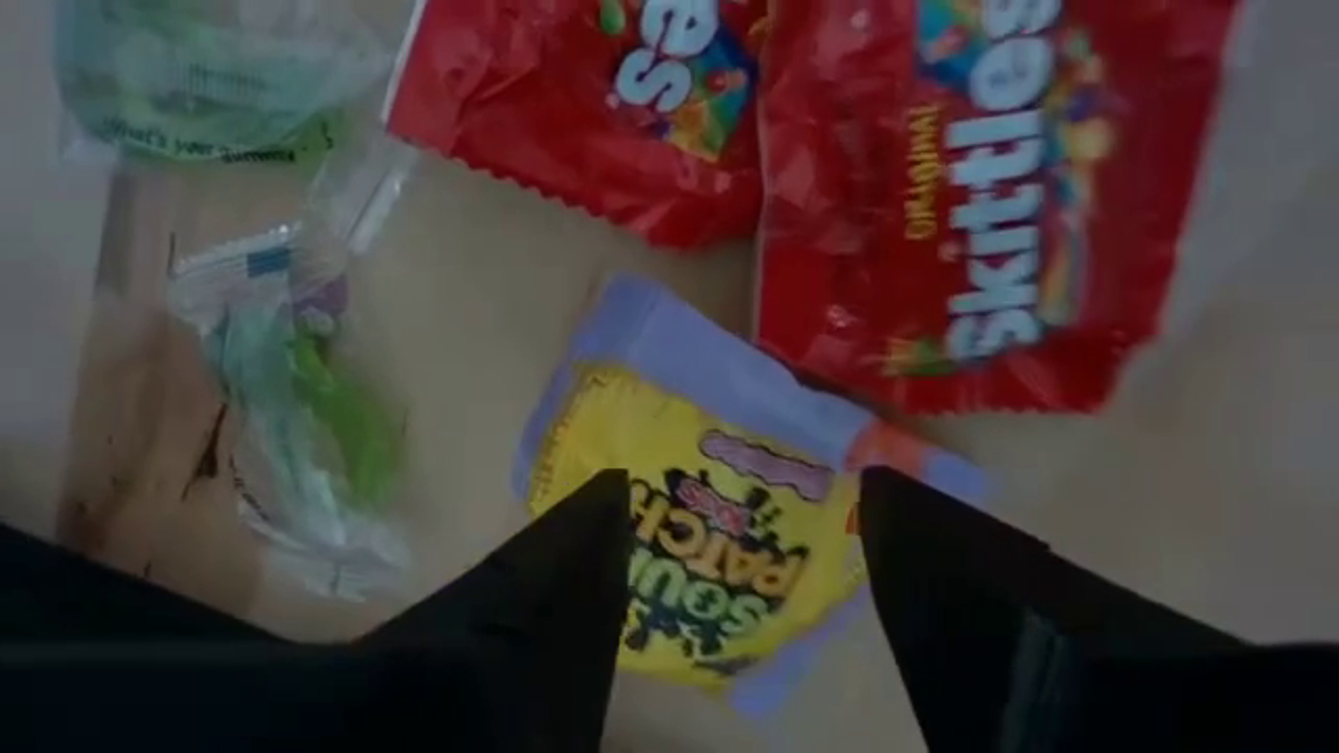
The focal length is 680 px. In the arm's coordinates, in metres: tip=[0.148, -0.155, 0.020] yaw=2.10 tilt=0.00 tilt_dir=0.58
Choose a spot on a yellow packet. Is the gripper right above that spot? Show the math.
Yellow packet: pixel (701, 549)
Where the gripper would land: (735, 489)
Offset right in the image: about -0.006 m
Offset up in the image: about -0.012 m
Image right, in the arm's axes = (cos(yaw), sin(yaw)) = (cos(2.10), sin(2.10)) = (-0.505, 0.863)
Image up, in the arm's axes = (-sin(yaw), cos(yaw)) = (-0.863, -0.505)
Move = offset right * image right + offset up * image up = -0.006 * (-0.505, 0.863) + (-0.012) * (-0.863, -0.505) = (0.013, 0.001) m
Target = tip + move = (0.148, -0.155) + (0.013, 0.001) = (0.161, -0.154) m
Distance to move = sqrt(0.013^2 + 0.001^2) = 0.013 m
Lined up (within 0.02 m)? 0.013 < 0.02, so yes
